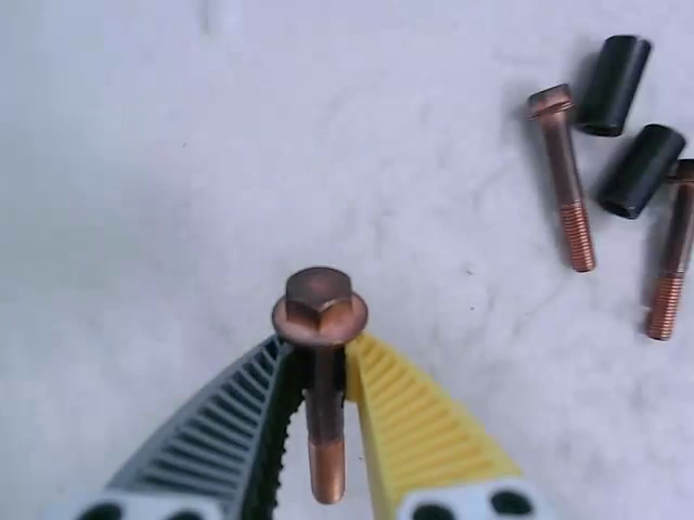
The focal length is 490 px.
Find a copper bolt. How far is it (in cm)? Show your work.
Pixel: (550, 105)
Edges: (548, 88), (576, 269)
Size in pixels = √((576 - 548)² + (269 - 88)²) = 183 px
Physical size ≈ 7.4 cm
Depth = focal length · physical size / size in pixels = 490 · 7.4 / 183 = 19.8 cm
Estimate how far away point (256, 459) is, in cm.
8.5
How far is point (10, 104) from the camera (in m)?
0.205
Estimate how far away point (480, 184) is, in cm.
20.1
